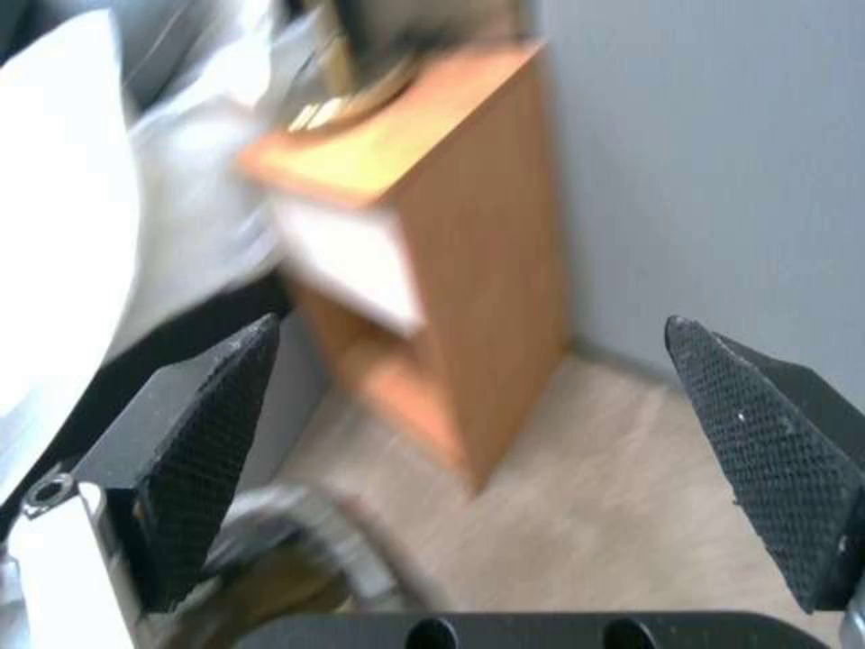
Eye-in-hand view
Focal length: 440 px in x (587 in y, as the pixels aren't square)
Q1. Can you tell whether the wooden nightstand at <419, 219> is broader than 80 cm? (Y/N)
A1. N

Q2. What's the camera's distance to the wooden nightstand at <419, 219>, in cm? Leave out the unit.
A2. 50.6

